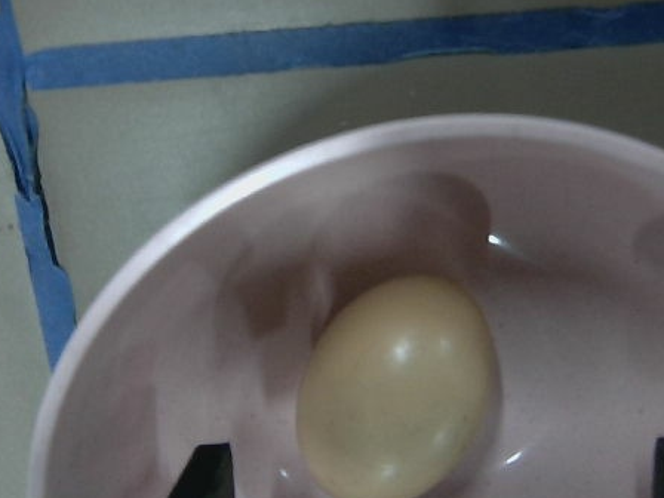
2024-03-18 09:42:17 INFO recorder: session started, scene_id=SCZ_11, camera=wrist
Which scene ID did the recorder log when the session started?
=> SCZ_11
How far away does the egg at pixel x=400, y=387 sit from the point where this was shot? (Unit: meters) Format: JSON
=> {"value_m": 0.148}
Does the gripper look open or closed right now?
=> It looks open, with its dark fingertips far apart at the bottom of the view.
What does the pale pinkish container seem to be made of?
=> Glossy plastic or ceramic
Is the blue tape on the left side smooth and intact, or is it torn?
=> The tape on the left is torn and ragged along its edges.
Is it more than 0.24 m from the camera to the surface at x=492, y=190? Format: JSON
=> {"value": false}
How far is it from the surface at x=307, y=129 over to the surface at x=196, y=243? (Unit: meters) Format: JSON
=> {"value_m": 0.066}
